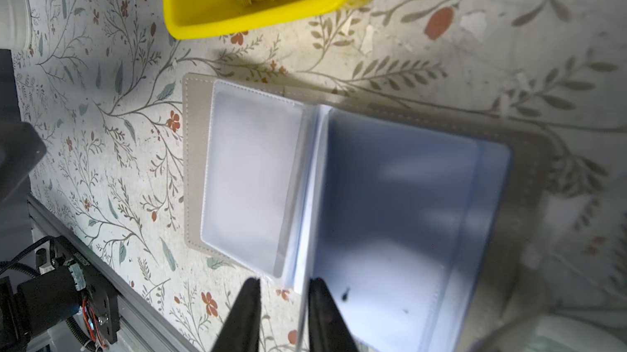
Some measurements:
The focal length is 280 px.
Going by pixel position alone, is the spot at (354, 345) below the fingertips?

Yes.

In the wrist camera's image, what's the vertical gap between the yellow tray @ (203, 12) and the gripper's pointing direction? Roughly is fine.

Relative to where the jaws point in the wrist view, the yellow tray is 8 centimeters up.

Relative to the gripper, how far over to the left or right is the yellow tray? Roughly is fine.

Compared with the fingertips, the yellow tray sits off to the side by 4 centimeters to the left.

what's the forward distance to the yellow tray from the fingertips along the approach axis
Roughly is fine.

In the gripper's forward direction, the gap from the tips to the yellow tray measures 8 centimeters.

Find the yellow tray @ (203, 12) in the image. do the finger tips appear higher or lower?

The finger tips are lower in the image.

